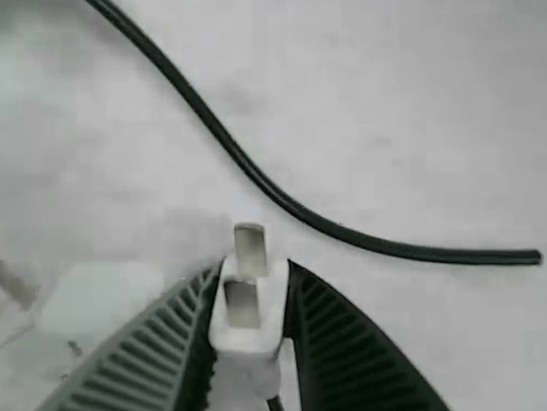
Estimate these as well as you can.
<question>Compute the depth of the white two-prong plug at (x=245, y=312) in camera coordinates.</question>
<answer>I'd estimate 0.108 m.</answer>
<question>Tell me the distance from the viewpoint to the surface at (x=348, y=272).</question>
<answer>0.134 m.</answer>
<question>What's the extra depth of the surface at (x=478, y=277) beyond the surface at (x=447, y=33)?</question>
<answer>My estimate is 0.022 m.</answer>
